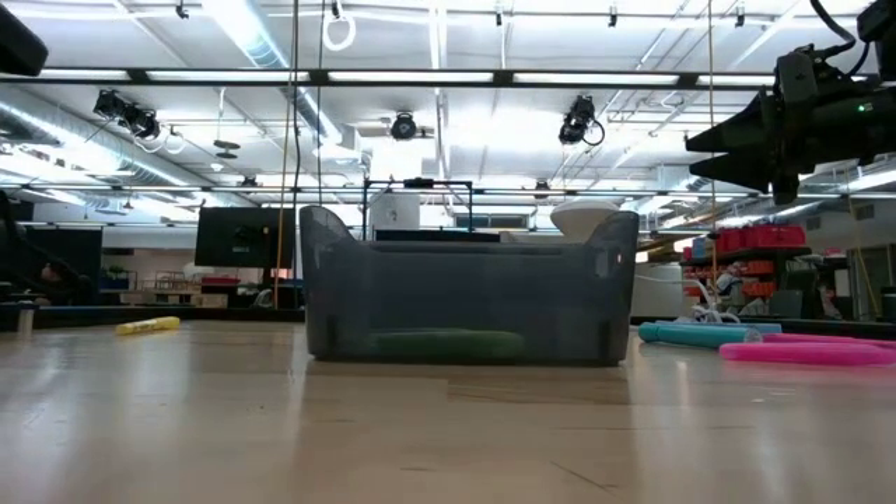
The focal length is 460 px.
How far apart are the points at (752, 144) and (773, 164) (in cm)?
8.3
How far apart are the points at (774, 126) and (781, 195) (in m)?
0.116
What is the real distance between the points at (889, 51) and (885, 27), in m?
0.022
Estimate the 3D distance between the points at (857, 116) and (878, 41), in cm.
7.7
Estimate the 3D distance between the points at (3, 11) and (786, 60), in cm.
50.7
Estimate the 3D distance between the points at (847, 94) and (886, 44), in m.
0.046
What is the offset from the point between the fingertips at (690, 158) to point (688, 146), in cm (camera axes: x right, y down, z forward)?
-1.5, -0.8, -2.2
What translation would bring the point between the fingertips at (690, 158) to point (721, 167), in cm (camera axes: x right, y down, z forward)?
3.5, 0.8, 0.4
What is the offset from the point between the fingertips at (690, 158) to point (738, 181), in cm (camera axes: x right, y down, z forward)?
4.7, 2.4, -0.5
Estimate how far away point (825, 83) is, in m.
0.414
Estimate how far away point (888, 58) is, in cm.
39.3
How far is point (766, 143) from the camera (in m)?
0.402
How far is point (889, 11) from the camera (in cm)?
39.0
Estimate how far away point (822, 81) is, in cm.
41.5
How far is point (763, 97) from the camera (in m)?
0.406
